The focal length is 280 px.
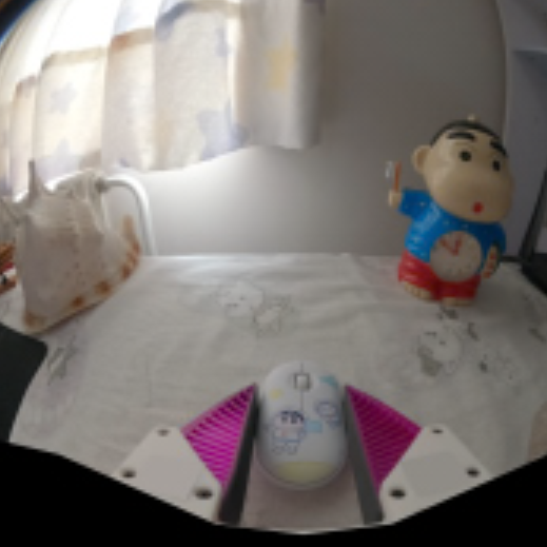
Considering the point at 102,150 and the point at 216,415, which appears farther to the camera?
the point at 102,150

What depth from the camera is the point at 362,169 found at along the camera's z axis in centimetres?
54.5

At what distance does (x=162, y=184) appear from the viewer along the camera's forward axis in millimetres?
581

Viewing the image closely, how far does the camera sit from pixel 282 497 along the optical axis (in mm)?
131

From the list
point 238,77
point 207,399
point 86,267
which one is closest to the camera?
point 207,399

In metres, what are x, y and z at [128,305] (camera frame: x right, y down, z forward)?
(-0.172, 0.035, 0.291)

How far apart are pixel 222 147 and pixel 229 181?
0.416 ft

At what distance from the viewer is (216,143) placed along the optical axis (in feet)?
1.427

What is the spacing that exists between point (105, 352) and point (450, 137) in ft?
1.352

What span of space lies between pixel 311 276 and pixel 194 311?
148 mm

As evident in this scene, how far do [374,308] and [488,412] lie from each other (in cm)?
17.0

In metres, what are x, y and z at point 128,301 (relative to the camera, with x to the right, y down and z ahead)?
(-0.174, 0.032, 0.295)

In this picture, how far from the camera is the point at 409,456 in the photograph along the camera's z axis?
0.072m

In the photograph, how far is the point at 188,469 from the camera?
0.072 meters

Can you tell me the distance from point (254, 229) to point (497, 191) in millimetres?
511

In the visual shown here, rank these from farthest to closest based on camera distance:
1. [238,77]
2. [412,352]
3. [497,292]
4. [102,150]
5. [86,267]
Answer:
[102,150] > [238,77] > [497,292] > [86,267] > [412,352]

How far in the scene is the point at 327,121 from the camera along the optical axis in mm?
498

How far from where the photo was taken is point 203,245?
657 mm

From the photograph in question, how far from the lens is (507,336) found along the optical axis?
0.237 metres

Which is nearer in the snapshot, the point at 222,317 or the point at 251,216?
the point at 222,317

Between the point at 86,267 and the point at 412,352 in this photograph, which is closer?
the point at 412,352

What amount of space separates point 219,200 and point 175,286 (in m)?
0.329

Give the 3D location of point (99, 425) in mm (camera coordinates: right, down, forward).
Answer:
(-145, 118, 161)
